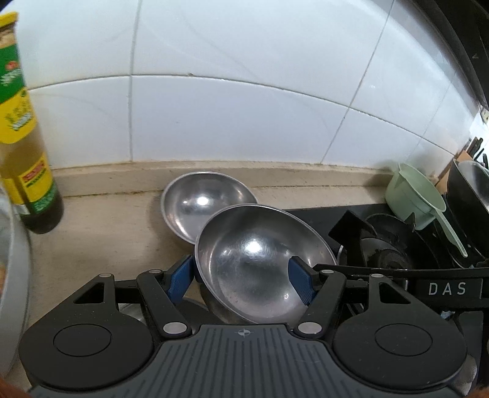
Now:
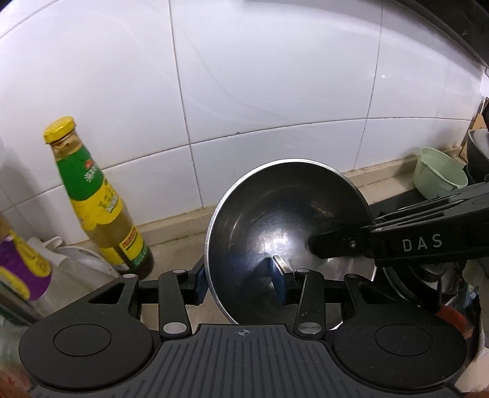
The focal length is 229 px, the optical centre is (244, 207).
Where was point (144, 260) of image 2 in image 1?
[48, 208]
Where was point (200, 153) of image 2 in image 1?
[140, 89]
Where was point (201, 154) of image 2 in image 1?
[141, 90]
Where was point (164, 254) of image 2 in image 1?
[78, 211]
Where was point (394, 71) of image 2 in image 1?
[391, 67]
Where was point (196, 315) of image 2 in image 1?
hidden
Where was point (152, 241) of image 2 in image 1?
[67, 191]
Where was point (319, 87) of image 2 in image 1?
[303, 50]
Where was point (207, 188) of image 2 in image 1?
[139, 137]
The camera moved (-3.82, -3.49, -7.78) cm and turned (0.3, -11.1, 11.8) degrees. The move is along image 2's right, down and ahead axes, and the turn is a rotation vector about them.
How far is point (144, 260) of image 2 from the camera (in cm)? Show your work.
Match in image 1: (48, 208)
Lens distortion: too large to triangulate
Estimated depth ≈ 32.6 cm
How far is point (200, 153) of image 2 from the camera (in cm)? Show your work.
Match in image 1: (140, 89)
Lens distortion: too large to triangulate
Estimated depth ≈ 32.0 cm
